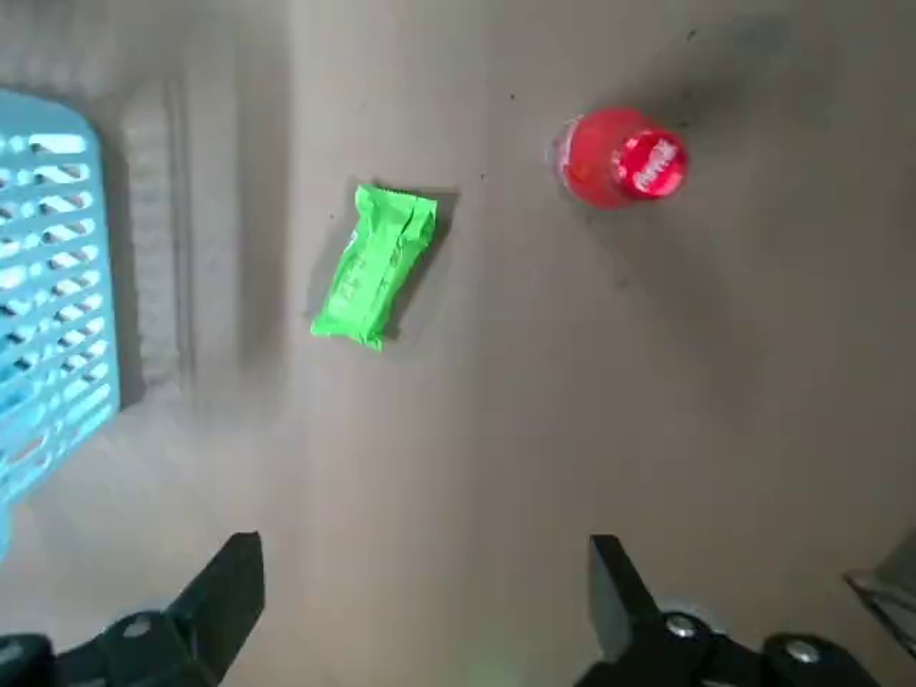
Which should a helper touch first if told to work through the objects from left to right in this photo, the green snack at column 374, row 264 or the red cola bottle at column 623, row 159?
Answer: The green snack
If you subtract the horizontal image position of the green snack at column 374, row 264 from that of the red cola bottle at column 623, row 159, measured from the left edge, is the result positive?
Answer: Yes
